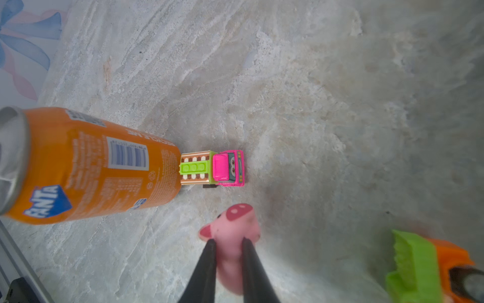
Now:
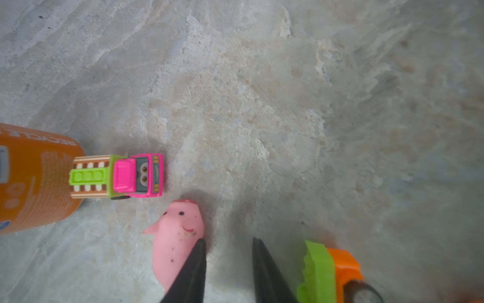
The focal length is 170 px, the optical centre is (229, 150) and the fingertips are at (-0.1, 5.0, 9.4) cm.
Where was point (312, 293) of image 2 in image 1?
[410, 276]
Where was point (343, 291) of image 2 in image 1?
[449, 276]
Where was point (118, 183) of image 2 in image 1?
[217, 172]
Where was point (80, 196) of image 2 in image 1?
[187, 183]
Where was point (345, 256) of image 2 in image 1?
[448, 243]
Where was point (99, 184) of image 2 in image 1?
[202, 173]
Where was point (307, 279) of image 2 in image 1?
[401, 265]
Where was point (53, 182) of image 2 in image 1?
[167, 172]
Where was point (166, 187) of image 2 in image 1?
[246, 178]
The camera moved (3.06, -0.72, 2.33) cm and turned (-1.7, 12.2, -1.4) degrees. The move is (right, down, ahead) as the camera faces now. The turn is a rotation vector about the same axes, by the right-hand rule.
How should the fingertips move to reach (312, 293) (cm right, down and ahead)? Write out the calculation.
In image 1: (410, 276)
Lens distortion: small
Without the rotation = (410, 276) rotated by (1.7, -12.2, 1.4) degrees = (342, 252)
Parallax in y = 252 − 293 = -41 px
Pixels from centre = 252 − 150 = 102 px
Depth = (focal length × move down − pixels from centre × move ahead) ÷ parallax = (170 × (-0.72) − 102 × 2.33) ÷ (-41) = (-122.4 − 237.66) ÷ (-41) = -360.06 ÷ (-41) = 8.8 cm
Right of the camera ≈ 4.3 cm
Down from the camera ≈ 6.9 cm
Offset = (right, down, depth) − fingertips = (4.3, 6.9, 8.8) − (-0.1, 5.0, 9.4) = (4.4, 1.9, -0.6) cm
Between the fingers? maybe
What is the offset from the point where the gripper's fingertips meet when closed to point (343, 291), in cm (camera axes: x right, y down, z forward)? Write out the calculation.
In image 1: (449, 276)
Lens distortion: small
Without the rotation = (449, 276) rotated by (1.7, -12.2, 1.4) degrees = (367, 248)
Parallax in y = 248 − 291 = -43 px
Pixels from centre = 248 − 150 = 98 px
Depth = (focal length × move down − pixels from centre × move ahead) ÷ parallax = (170 × (-0.72) − 98 × 2.33) ÷ (-43) = (-122.4 − 228.34) ÷ (-43) = -350.74 ÷ (-43) = 8.2 cm
Right of the camera ≈ 5.5 cm
Down from the camera ≈ 6.3 cm
Offset = (right, down, depth) − fingertips = (5.5, 6.3, 8.2) − (-0.1, 5.0, 9.4) = (5.6, 1.3, -1.2) cm
Between the fingers? no
